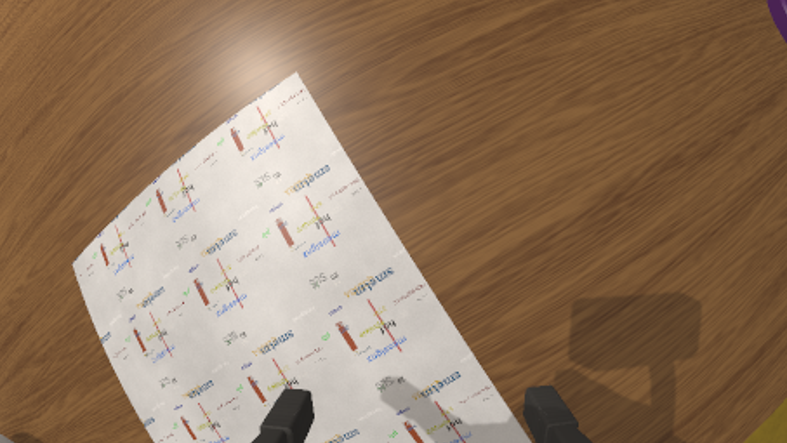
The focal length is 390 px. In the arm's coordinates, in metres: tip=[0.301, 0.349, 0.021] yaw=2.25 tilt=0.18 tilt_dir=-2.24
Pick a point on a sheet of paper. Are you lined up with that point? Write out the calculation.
Sheet of paper: pixel (296, 306)
Spot straight below the gripper: (422, 366)
Offset right in the image ≈ -0.064 m
Offset up in the image ≈ 0.030 m
Image right, in the arm's axes = (cos(yaw), sin(yaw)) = (cos(2.25), sin(2.25)) = (-0.628, 0.778)
Image up, in the arm's axes = (-sin(yaw), cos(yaw)) = (-0.778, -0.628)
Move = offset right × image right + offset up × image up = -0.064 × (-0.628, 0.778) + 0.030 × (-0.778, -0.628) = (0.017, -0.069) m
New position = tip + move = (0.301, 0.349) + (0.017, -0.069) = (0.318, 0.280) m
Distance to move = √(0.017² + (-0.069)²) = 0.071 m
Lined up (within 0.02 m)? 0.071 ≥ 0.02, so no
